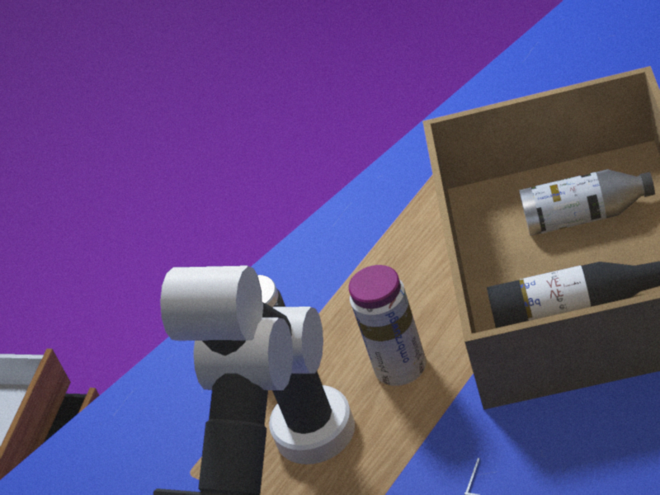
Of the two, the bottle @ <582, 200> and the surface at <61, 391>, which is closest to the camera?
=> The bottle @ <582, 200>.
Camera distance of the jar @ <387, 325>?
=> 178 centimetres.
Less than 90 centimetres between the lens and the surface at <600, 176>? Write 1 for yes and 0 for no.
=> 0
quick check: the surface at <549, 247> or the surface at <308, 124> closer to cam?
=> The surface at <549, 247>.
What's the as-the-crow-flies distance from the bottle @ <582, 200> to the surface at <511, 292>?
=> 18 centimetres.
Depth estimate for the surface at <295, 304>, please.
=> 200 centimetres.
